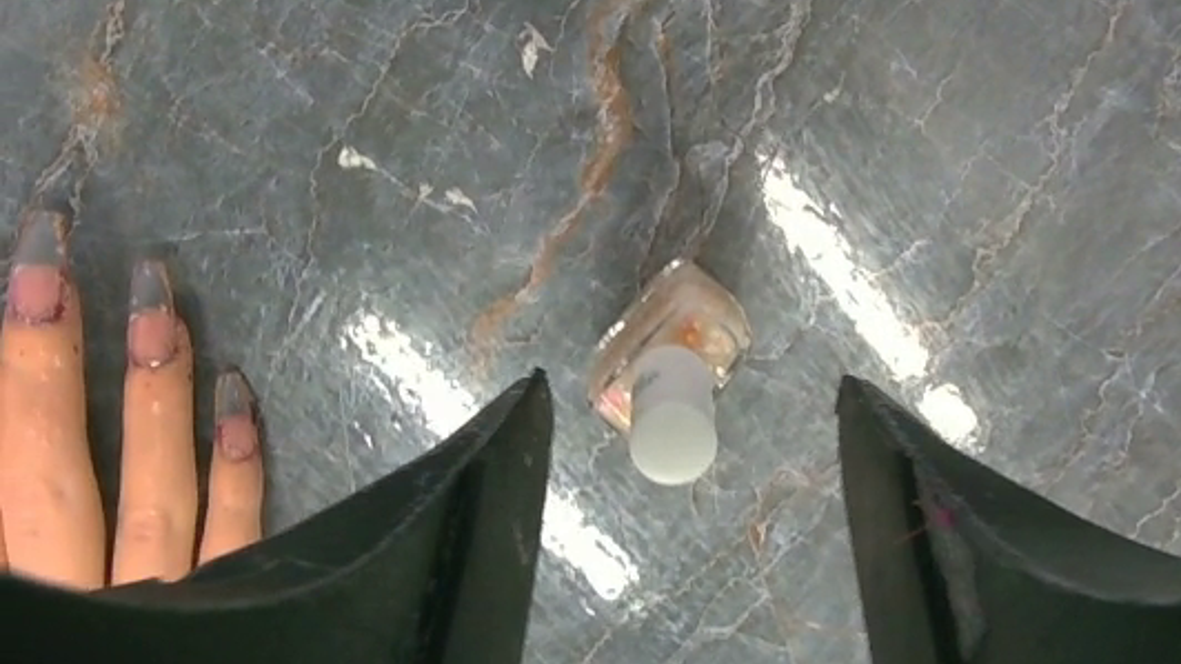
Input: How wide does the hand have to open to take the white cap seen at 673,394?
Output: Approximately 1.4 centimetres.
